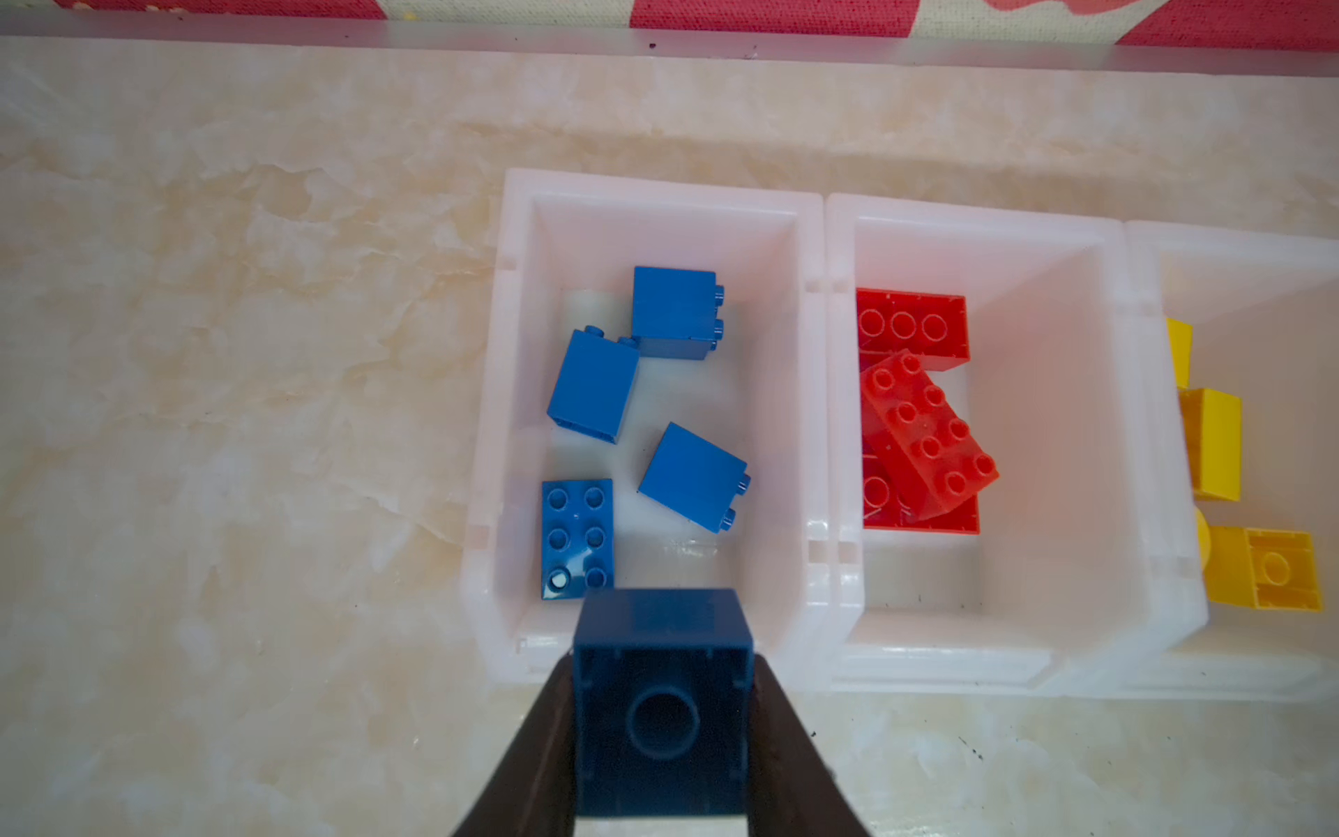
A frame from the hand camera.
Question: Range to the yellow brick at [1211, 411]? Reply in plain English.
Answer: The yellow brick at [1211, 411] has a depth from the camera of 22 centimeters.

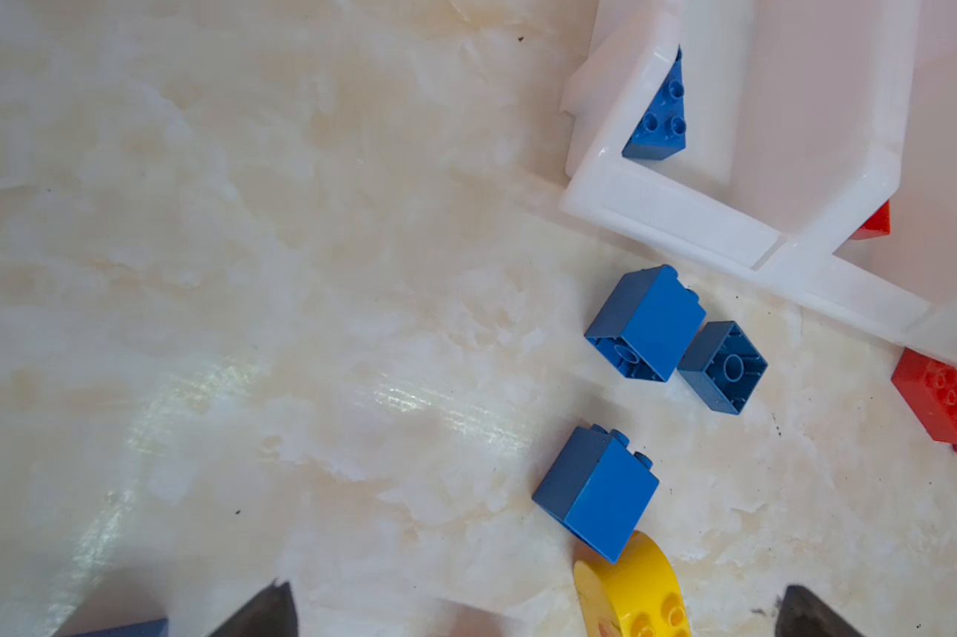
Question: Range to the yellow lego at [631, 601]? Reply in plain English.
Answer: The yellow lego at [631, 601] has a depth from the camera of 20 centimeters.

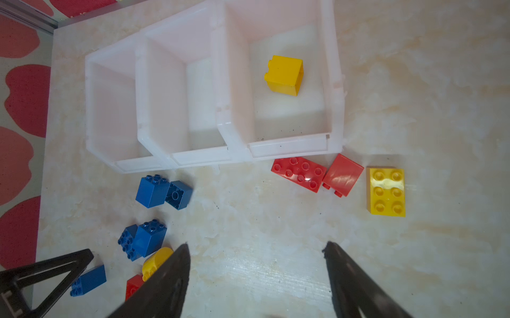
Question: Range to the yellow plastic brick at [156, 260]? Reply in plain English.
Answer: The yellow plastic brick at [156, 260] has a depth from the camera of 28 centimeters.

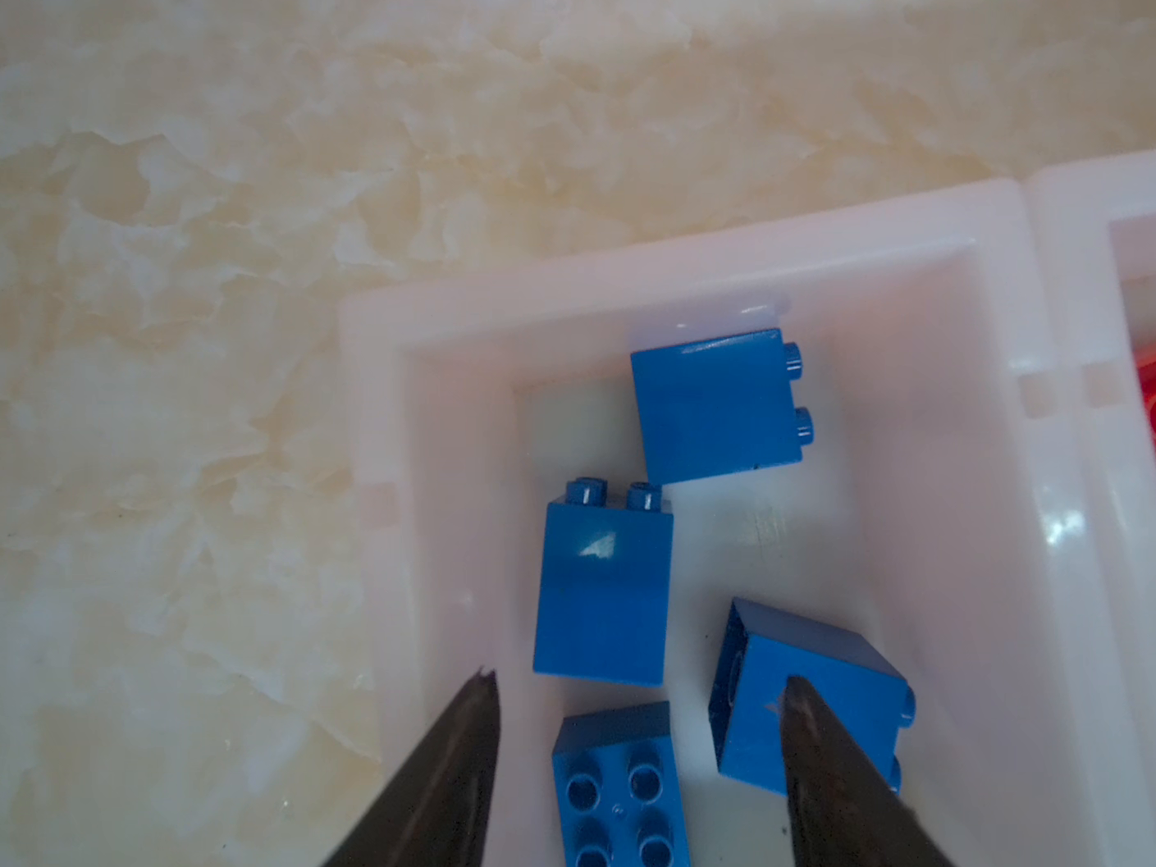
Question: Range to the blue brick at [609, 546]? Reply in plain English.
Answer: The blue brick at [609, 546] has a depth from the camera of 13 centimeters.

